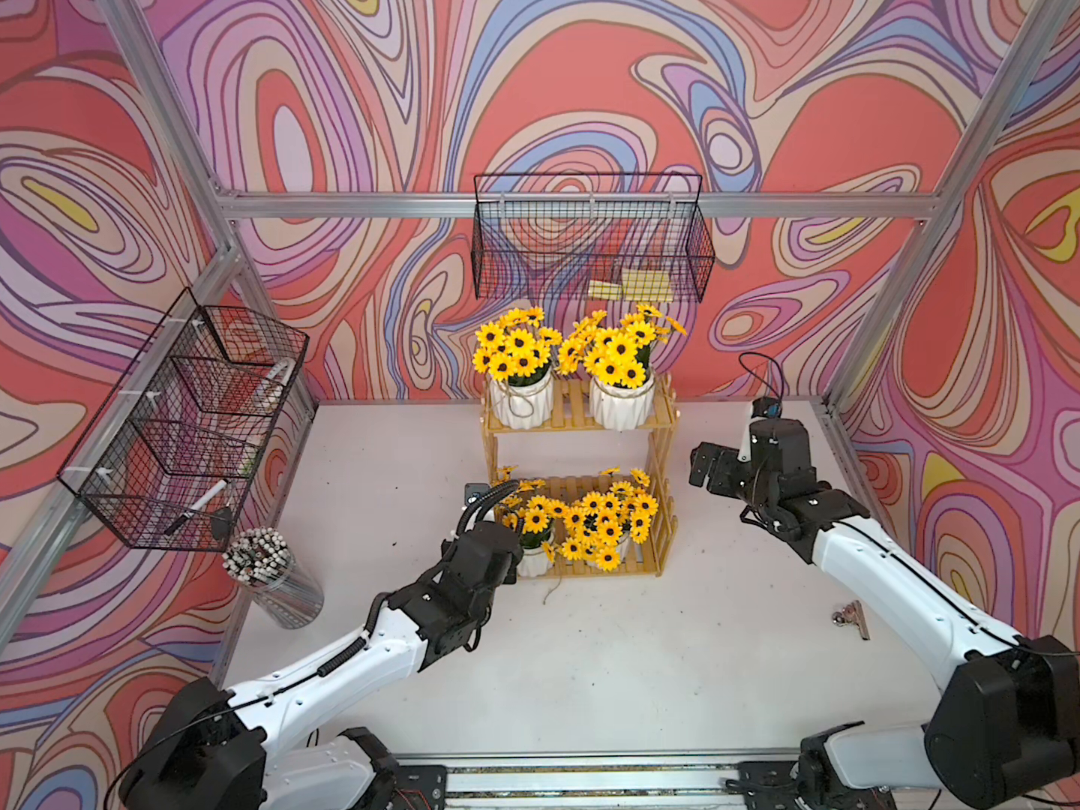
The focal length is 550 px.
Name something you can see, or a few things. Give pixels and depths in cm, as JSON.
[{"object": "yellow sticky notes pad", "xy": [655, 286], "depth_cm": 84.7}, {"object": "clear cup of pencils", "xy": [259, 559], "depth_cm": 77.1}]
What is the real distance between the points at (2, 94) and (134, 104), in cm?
21.9
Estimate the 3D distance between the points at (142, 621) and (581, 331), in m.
0.721
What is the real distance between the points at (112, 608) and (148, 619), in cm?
7.2
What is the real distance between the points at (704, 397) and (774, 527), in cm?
68.5
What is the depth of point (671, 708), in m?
0.828
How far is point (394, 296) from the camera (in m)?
1.070
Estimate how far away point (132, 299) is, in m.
0.739
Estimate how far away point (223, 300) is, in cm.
88.9
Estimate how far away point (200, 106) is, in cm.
80.9
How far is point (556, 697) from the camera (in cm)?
83.6
